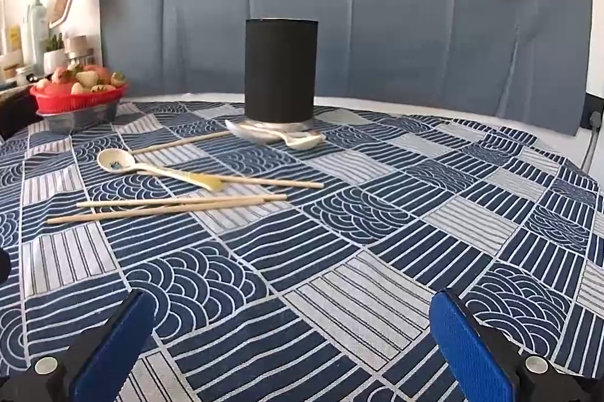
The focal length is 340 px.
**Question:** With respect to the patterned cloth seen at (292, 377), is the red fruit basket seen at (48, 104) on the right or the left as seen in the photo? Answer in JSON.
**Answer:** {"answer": "left"}

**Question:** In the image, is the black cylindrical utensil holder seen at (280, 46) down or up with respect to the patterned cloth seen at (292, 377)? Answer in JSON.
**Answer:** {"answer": "up"}

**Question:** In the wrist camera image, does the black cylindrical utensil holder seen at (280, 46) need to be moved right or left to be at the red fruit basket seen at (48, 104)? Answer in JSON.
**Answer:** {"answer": "left"}

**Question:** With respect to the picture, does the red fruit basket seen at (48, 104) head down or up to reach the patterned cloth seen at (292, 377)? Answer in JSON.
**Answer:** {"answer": "down"}

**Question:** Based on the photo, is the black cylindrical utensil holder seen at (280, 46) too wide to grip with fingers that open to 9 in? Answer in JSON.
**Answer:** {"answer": false}

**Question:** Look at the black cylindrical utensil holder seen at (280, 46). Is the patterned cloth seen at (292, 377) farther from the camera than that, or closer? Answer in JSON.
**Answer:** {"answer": "closer"}

